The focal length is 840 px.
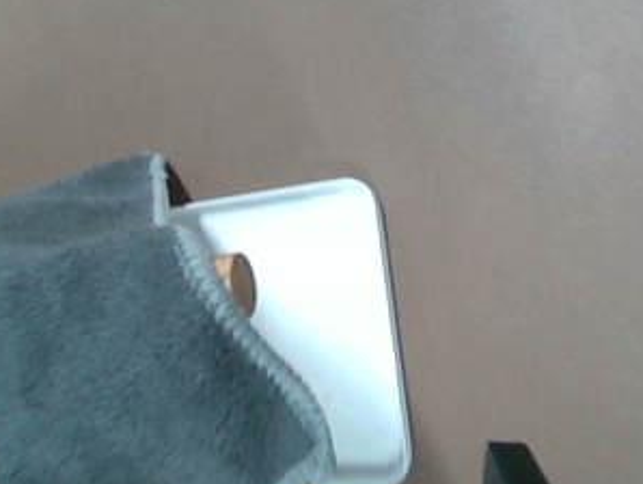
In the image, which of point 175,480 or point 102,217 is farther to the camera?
point 102,217

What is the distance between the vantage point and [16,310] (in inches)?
7.54

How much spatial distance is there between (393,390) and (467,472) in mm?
36

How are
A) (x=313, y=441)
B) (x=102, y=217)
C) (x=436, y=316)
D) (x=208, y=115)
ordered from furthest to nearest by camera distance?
1. (x=208, y=115)
2. (x=436, y=316)
3. (x=102, y=217)
4. (x=313, y=441)

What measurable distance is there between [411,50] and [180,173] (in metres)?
0.101

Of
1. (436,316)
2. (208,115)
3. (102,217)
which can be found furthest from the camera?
(208,115)

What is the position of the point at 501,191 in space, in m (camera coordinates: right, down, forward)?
(0.061, -0.018, 0.284)

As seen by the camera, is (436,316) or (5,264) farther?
(436,316)

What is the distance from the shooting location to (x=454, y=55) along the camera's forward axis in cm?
29.0

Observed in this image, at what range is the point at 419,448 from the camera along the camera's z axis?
293 millimetres

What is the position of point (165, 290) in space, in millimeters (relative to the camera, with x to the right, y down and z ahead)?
(-35, 11, 187)

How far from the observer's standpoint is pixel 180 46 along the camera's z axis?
12.83 inches

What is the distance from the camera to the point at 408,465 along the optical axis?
292 millimetres

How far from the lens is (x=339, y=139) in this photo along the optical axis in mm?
303

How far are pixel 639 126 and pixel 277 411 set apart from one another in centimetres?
16.1

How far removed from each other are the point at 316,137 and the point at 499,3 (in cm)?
8.0

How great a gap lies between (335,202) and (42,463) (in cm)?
14.7

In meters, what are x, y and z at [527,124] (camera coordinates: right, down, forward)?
(0.069, -0.040, 0.281)

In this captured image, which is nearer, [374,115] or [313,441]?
[313,441]

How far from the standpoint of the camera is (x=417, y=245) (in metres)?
0.294

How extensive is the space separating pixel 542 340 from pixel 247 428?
0.436 ft

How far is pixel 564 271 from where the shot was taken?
27.8cm

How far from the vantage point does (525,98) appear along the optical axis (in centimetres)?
28.2
